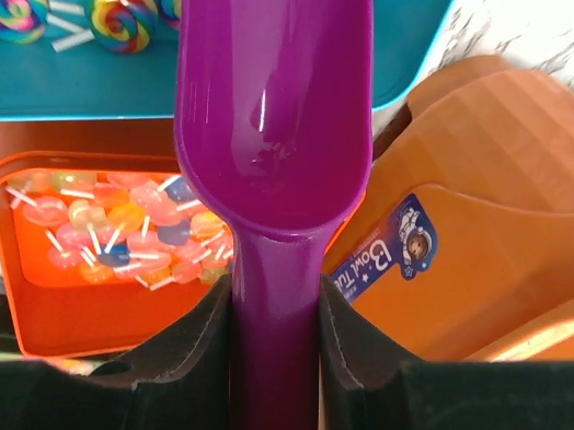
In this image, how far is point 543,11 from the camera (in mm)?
254

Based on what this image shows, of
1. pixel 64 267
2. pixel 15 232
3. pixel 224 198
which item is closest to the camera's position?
pixel 224 198

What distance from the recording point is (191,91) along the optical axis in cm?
11.8

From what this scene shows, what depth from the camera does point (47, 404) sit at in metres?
0.036

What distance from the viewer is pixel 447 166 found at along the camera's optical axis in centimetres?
23.3

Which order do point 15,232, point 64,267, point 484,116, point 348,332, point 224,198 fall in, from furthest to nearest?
point 64,267
point 15,232
point 484,116
point 224,198
point 348,332

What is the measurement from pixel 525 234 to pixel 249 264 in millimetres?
144

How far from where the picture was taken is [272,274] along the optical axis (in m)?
0.109

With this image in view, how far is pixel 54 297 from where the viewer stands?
0.312 metres

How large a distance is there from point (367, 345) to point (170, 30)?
0.167 meters

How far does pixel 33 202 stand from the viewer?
24.2 centimetres

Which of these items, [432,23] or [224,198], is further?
[432,23]

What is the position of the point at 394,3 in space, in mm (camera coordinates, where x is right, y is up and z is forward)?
(48, 95, 192)

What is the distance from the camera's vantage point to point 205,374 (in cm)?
7.9

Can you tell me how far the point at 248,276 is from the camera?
0.366 feet

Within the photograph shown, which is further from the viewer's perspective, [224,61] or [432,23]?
[432,23]

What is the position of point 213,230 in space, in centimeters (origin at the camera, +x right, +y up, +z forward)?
(-5.3, -1.1, 30.9)

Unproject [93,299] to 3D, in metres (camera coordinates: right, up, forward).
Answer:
(-0.146, -0.064, 0.324)

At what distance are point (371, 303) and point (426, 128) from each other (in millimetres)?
110

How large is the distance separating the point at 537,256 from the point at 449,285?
0.148 feet

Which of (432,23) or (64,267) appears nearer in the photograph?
(432,23)

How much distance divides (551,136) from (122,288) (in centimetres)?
30.6

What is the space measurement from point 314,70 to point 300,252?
0.055 m
